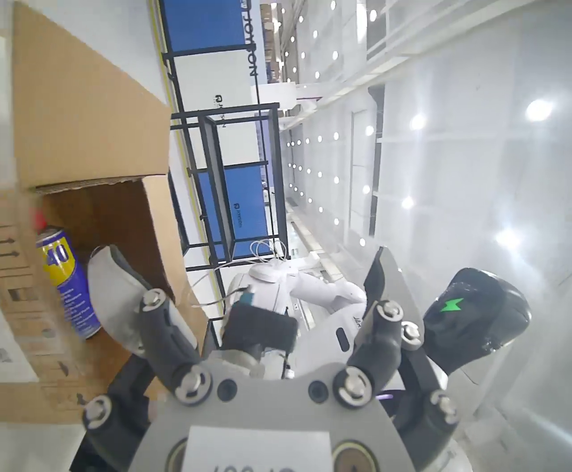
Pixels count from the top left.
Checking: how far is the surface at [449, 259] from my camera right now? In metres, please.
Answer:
4.78
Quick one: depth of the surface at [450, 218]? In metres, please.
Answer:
4.65
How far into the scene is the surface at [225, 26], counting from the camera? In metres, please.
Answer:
2.35
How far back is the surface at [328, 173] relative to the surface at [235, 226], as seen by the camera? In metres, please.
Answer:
3.84
